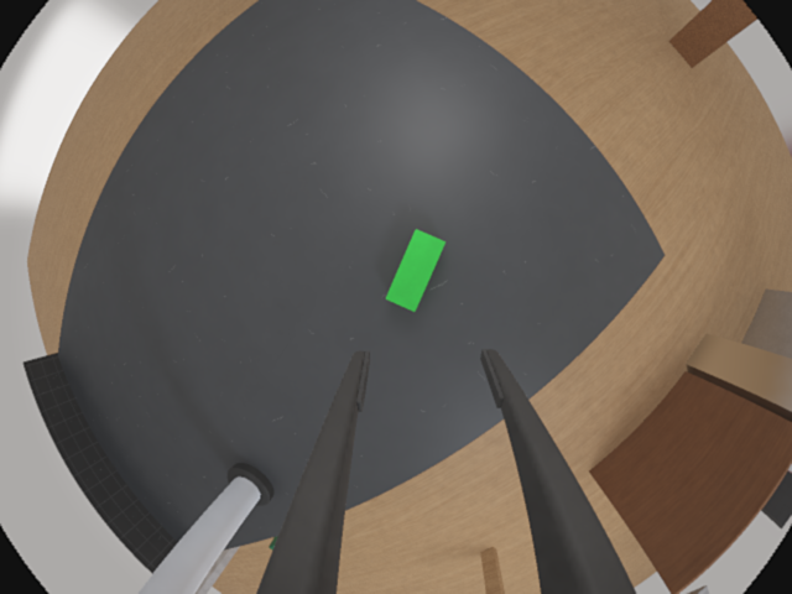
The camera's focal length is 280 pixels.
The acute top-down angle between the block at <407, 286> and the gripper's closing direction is 66°.
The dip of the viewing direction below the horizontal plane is 82°.
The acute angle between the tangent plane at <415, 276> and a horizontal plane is 0°.
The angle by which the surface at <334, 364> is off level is 0°.
